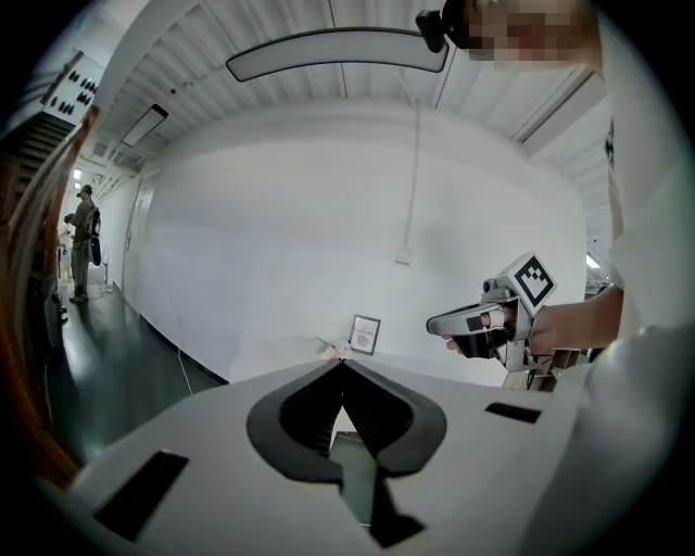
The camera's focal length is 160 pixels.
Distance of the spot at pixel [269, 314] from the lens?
Its depth is about 101.9 cm.
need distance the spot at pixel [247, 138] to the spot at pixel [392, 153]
That's roughly 127.2 cm.
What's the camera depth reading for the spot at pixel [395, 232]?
91.8 cm, roughly.
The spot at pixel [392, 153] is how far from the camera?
The camera is 91.6 cm from the spot at pixel [392, 153].
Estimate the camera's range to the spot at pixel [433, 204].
About 88.7 cm.
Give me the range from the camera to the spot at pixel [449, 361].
About 86.5 cm.
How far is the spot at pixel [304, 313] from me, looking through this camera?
Maybe 98.6 cm.
